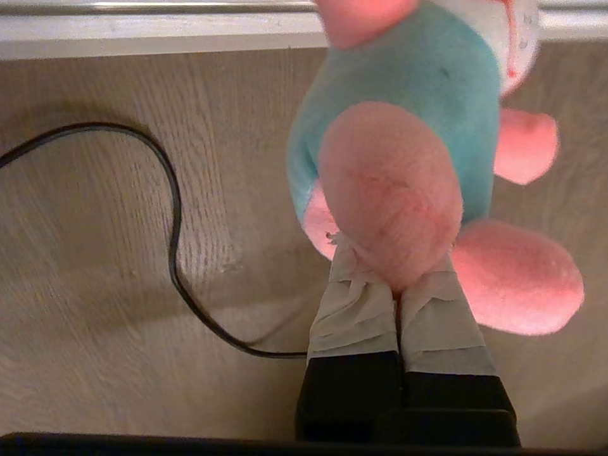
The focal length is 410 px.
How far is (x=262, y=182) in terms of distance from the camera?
53.3cm

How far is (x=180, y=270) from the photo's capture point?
21.52 inches

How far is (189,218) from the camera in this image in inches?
20.64

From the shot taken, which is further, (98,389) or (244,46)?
(98,389)

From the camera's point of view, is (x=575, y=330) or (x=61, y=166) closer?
(x=61, y=166)

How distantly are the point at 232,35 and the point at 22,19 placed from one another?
161 mm

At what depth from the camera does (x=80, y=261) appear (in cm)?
50.4

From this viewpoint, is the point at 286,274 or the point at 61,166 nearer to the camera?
the point at 61,166

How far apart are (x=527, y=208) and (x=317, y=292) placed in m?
0.405

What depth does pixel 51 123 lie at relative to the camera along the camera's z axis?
44.2 centimetres

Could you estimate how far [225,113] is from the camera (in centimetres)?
48.7

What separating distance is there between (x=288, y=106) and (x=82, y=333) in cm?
38.1

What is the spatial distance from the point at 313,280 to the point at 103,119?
0.336 m

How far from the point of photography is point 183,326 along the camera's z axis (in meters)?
0.580

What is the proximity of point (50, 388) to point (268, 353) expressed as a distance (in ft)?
0.929

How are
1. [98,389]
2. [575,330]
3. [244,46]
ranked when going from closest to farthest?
[244,46], [98,389], [575,330]

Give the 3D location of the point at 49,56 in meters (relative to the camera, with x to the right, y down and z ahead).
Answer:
(-0.220, -0.149, 0.382)

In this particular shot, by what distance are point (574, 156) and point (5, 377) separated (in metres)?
0.907

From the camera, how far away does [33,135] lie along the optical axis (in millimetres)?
441

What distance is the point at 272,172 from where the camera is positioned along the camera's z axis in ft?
1.744

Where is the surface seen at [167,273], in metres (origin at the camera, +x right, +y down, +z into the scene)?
(-0.172, 0.059, 0.543)

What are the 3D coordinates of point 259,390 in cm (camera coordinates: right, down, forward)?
(-7.0, 26.2, 67.0)

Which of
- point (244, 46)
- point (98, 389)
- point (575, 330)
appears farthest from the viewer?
point (575, 330)
